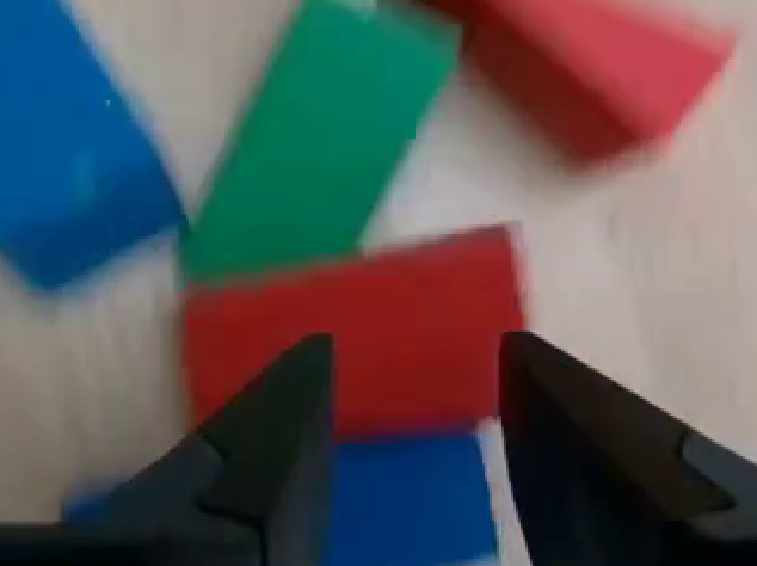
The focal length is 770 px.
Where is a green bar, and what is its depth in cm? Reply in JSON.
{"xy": [318, 132], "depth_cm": 13.8}
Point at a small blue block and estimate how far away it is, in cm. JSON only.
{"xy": [399, 500], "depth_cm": 12.7}
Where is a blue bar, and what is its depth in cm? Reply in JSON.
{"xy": [29, 106], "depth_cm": 12.7}
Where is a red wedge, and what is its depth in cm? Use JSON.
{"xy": [559, 32], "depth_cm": 13.4}
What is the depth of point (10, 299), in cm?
13.7
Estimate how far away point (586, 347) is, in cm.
15.5
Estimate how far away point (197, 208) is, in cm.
14.5
